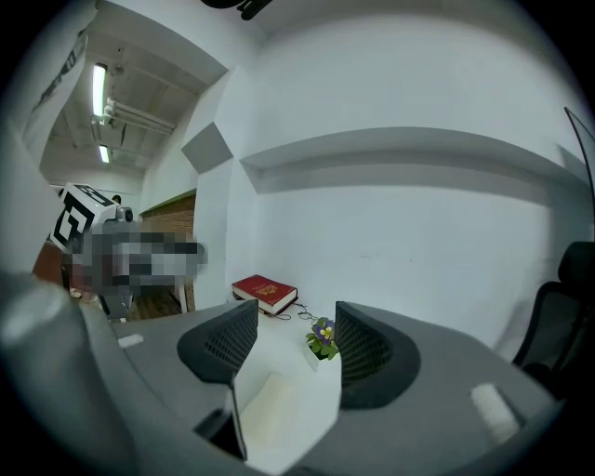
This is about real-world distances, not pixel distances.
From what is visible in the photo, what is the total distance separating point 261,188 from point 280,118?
36.3cm

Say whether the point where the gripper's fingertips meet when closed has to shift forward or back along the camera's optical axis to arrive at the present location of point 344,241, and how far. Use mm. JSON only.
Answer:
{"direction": "forward", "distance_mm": 440}

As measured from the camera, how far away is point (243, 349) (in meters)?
0.072

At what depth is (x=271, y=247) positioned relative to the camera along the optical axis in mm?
708

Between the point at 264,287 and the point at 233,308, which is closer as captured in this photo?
the point at 233,308

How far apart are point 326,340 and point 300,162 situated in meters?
0.691

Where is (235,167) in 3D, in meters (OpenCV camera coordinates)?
(-0.298, -0.324, 0.613)

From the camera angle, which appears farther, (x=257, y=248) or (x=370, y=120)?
(x=257, y=248)

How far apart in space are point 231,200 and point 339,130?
534 mm

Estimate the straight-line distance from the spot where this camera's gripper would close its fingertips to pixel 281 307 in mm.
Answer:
486

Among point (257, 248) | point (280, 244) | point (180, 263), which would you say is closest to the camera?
point (180, 263)

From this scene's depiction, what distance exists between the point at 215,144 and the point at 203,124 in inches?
5.36

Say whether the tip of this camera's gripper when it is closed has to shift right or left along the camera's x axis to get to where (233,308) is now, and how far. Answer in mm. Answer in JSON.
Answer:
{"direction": "left", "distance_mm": 33}

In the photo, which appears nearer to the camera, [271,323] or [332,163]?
[271,323]

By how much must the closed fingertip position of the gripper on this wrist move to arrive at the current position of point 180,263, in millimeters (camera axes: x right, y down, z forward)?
(-123, -20, 23)

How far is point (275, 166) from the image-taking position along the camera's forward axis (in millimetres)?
700

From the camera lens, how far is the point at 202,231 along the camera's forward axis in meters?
0.714

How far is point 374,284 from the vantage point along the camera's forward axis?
491 mm

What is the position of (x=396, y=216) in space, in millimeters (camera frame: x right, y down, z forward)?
(368, -68, 455)

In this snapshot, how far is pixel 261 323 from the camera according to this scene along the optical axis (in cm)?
48.1

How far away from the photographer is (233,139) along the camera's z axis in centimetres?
57.4

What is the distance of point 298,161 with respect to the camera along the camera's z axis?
63.5 cm

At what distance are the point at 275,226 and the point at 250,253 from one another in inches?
8.03

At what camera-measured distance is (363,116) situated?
14.03 inches

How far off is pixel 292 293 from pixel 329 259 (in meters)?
0.218

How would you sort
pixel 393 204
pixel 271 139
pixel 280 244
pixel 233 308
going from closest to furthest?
1. pixel 233 308
2. pixel 393 204
3. pixel 271 139
4. pixel 280 244

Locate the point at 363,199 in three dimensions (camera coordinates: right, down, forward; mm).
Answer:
(261, -137, 509)
